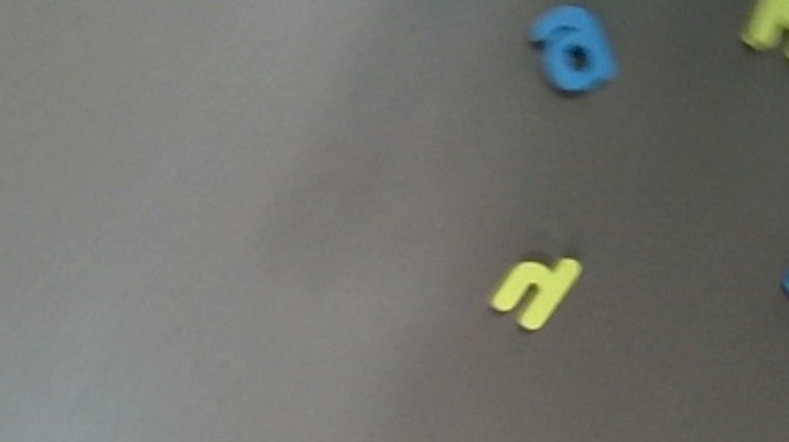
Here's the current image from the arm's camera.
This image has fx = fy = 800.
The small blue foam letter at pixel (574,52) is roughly 1.0 in across.
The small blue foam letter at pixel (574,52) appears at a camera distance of 12.6 in.
